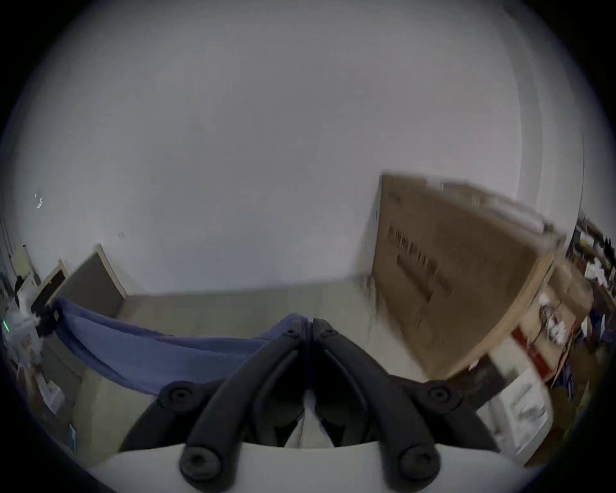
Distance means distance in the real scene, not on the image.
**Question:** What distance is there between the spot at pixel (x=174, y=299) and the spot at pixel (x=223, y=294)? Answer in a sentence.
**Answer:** The distance separating the spot at pixel (x=174, y=299) and the spot at pixel (x=223, y=294) is roughly 27.4 cm.

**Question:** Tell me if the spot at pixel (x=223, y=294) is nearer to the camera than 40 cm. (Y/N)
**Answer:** N

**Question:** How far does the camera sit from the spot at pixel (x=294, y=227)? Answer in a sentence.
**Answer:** The spot at pixel (x=294, y=227) appears at a camera distance of 69.1 cm.

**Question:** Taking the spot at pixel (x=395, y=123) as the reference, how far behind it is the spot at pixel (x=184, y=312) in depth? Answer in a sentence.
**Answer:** The spot at pixel (x=184, y=312) is farther from the camera than the spot at pixel (x=395, y=123) by 12.8 cm.

